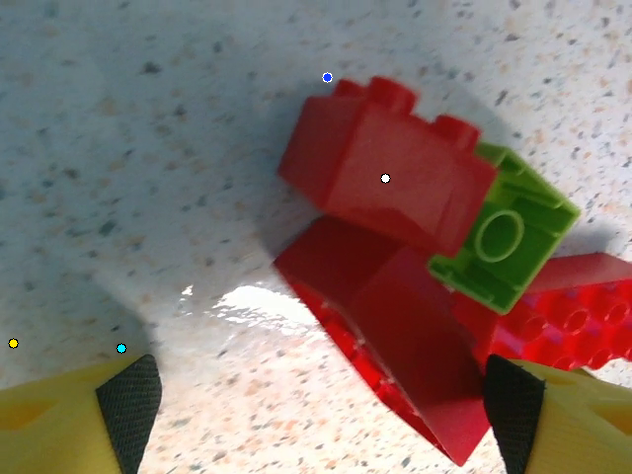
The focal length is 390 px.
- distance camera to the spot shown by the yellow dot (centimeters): 8.6
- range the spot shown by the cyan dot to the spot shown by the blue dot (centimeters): 8.2
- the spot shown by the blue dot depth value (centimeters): 8.6
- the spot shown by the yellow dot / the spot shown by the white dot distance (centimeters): 9.0
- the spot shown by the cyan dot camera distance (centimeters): 9.4
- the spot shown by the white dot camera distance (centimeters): 6.5
